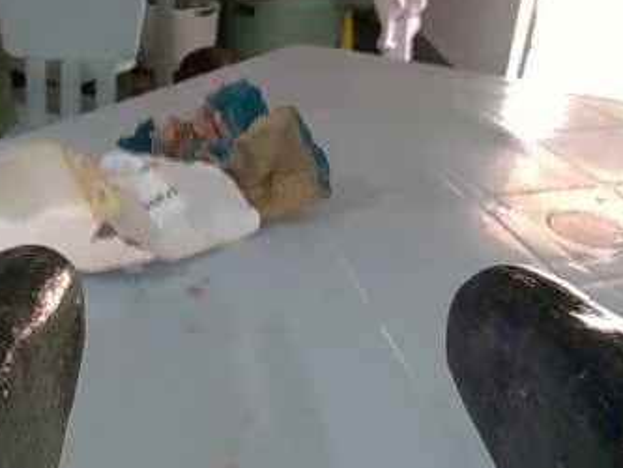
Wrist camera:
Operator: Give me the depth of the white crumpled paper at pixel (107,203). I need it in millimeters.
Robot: 404 mm
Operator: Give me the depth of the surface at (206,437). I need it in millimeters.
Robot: 293 mm
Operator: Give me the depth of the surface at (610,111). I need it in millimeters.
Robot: 845 mm
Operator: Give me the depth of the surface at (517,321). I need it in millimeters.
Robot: 92 mm
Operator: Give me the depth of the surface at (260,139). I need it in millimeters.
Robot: 447 mm
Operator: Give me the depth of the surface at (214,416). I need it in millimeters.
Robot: 305 mm
